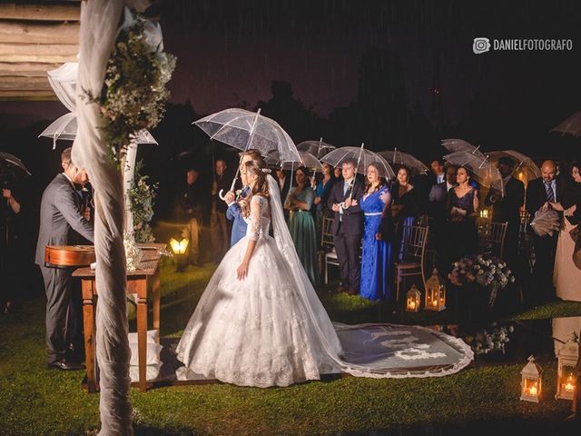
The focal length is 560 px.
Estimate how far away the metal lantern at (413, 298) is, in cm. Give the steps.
Endpoints: (414, 284), (412, 312)
True size ≈ 39.1 cm
Size in pixels = √((414 − 412)² + (312 − 284)²) = 28 px
Distance from the camera = focal length × true size / size in pixels = 560 × 39.1 / 28 = 782.0 cm
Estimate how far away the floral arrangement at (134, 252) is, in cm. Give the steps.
Endpoints: (129, 233), (134, 270)
True size ≈ 34.0 cm
Size in pixels = √((134 − 129)² + (270 − 233)²) = 37 px
Distance from the camera = focal length × true size / size in pixels = 560 × 34.0 / 37 = 514.6 cm
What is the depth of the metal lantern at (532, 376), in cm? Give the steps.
Endpoints: (532, 355), (530, 402)
True size ≈ 40.2 cm
Size in pixels = √((532 − 530)² + (402 − 355)²) = 47 px
Distance from the camera = focal length × true size / size in pixels = 560 × 40.2 / 47 = 479.0 cm
